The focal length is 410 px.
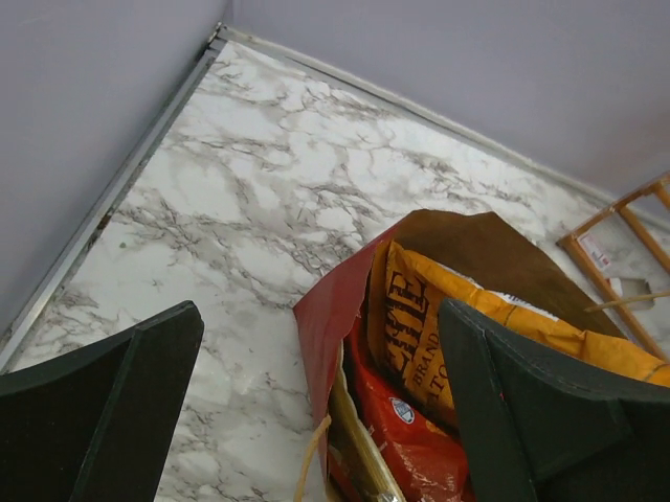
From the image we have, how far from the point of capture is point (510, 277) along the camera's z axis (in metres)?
0.34

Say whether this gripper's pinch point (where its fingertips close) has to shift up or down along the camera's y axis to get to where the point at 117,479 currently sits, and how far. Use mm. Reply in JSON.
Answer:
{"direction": "down", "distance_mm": 32}

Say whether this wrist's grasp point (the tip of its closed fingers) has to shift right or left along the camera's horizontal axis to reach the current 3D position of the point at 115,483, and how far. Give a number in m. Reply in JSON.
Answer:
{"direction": "left", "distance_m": 0.043}

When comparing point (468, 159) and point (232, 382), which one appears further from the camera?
point (468, 159)

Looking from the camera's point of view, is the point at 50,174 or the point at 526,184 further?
the point at 526,184

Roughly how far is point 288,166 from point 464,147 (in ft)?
1.06

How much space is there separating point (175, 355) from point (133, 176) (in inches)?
19.01

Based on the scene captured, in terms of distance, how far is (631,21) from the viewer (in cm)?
53.1

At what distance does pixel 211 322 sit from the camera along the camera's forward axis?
0.48m

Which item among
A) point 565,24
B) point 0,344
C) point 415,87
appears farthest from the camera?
point 415,87

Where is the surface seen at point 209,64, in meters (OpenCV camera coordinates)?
(-0.203, -0.303, 0.641)

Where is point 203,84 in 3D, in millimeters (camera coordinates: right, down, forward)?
(-205, -262, 619)

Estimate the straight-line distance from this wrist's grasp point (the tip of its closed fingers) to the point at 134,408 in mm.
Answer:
68

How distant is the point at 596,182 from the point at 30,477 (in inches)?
35.50

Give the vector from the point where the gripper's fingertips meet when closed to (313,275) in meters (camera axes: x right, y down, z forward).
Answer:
(-0.026, 0.007, 0.393)

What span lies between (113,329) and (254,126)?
0.34 metres

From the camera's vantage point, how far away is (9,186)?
36.6cm

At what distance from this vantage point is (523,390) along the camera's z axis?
3.29 inches

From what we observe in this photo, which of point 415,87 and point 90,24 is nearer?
point 90,24

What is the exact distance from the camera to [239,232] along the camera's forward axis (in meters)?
0.54

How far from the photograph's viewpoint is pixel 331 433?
0.870ft

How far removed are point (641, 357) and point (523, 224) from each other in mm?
474

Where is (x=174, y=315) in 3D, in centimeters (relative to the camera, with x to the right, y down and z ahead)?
(-4.9, 1.8, 12.3)

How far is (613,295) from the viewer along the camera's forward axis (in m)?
0.64

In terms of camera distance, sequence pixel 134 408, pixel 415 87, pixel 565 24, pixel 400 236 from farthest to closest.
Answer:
pixel 415 87 → pixel 565 24 → pixel 400 236 → pixel 134 408

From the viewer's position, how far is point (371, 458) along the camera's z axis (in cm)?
24.1

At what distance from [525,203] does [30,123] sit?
0.69 meters
